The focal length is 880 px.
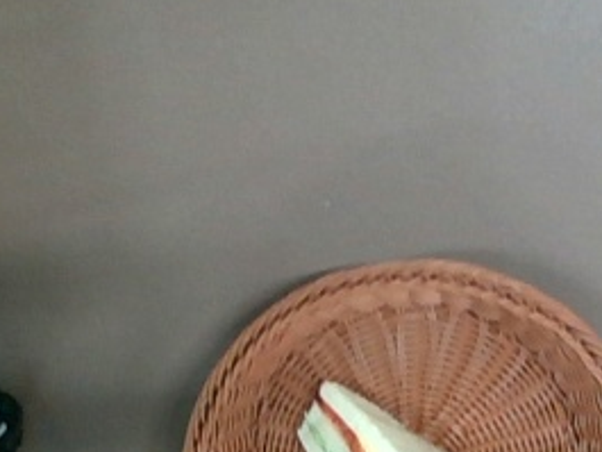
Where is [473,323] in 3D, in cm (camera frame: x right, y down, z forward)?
(11.1, 6.3, 55.4)

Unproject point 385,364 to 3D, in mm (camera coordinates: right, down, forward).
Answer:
(55, 90, 563)

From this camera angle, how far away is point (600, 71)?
536 mm

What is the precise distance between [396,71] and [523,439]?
25.2cm

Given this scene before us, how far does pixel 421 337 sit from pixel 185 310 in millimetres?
155

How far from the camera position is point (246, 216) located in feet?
1.87

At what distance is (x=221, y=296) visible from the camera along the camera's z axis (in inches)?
22.89

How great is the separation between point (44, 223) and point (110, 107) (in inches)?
3.42

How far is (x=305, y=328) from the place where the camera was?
55.3 cm

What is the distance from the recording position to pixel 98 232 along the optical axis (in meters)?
0.58

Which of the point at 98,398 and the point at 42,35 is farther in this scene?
the point at 98,398

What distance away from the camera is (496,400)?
0.56 meters

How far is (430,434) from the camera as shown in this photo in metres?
0.56

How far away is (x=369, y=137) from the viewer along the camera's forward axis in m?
0.56

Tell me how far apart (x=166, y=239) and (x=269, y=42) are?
0.463 feet

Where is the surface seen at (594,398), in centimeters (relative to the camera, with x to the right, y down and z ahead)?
(18.2, 10.7, 52.8)

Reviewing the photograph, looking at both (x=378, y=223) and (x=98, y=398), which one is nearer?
(x=378, y=223)

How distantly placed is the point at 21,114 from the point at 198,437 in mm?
229

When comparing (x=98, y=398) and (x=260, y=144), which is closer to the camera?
(x=260, y=144)

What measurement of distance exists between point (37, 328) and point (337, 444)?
214mm

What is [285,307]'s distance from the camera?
20.61 inches
